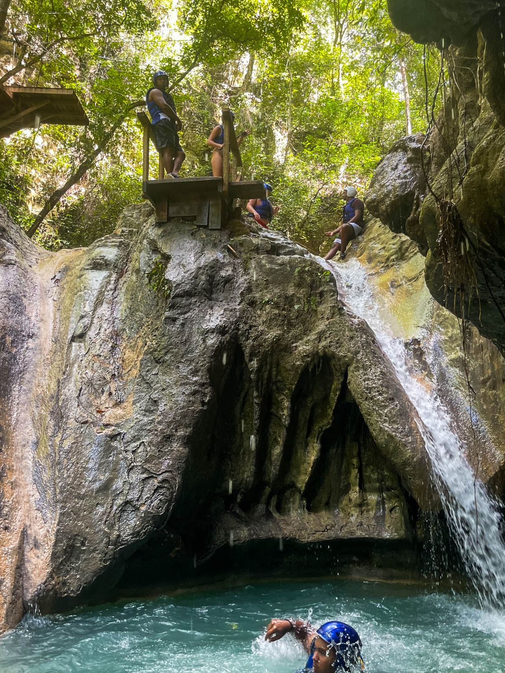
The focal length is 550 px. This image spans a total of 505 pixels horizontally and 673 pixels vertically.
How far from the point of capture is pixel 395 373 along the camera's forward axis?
327 inches

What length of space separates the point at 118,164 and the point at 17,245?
7889mm

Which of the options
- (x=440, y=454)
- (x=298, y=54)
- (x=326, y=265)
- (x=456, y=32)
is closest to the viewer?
(x=456, y=32)

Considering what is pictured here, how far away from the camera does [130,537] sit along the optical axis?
21.1ft

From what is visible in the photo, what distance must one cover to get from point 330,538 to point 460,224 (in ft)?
15.0

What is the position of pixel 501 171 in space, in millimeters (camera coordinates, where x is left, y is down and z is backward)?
(-2122, -1405, -4635)

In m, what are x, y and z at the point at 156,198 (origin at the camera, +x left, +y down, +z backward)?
(1.61, -2.34, -9.22)

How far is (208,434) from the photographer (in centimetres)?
760

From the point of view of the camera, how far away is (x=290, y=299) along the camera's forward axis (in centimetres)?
846

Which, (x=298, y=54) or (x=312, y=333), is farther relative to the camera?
(x=298, y=54)

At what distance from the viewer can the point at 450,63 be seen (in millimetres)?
5337

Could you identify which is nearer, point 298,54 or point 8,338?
point 8,338

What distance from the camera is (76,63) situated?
16.4 meters

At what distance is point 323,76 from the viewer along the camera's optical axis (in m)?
21.7

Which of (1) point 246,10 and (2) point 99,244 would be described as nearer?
(2) point 99,244

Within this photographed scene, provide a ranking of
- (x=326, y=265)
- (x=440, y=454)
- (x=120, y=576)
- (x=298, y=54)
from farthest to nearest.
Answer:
(x=298, y=54), (x=326, y=265), (x=440, y=454), (x=120, y=576)

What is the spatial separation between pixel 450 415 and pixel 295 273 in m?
3.18

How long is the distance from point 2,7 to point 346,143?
1177 cm

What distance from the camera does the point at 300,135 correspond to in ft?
69.6

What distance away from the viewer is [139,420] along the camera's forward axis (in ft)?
23.7

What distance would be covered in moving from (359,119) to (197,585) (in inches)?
622

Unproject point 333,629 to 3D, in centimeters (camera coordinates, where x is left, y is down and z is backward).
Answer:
(-65, 236, -449)

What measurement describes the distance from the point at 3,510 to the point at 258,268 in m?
4.84
